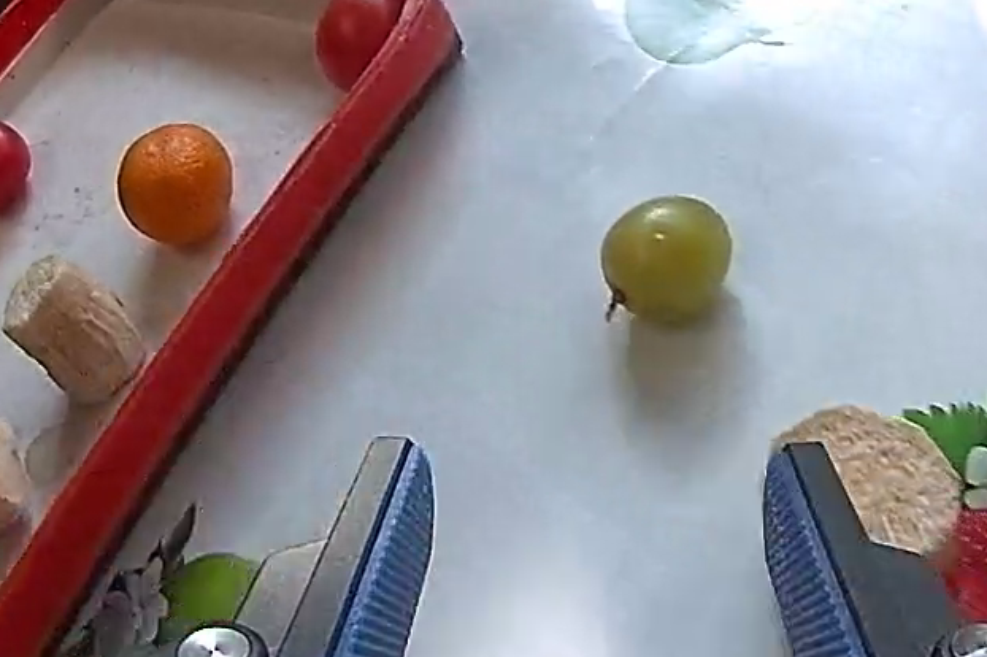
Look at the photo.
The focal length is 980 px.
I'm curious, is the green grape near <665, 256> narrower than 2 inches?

yes

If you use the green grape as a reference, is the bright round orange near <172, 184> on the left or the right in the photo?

left

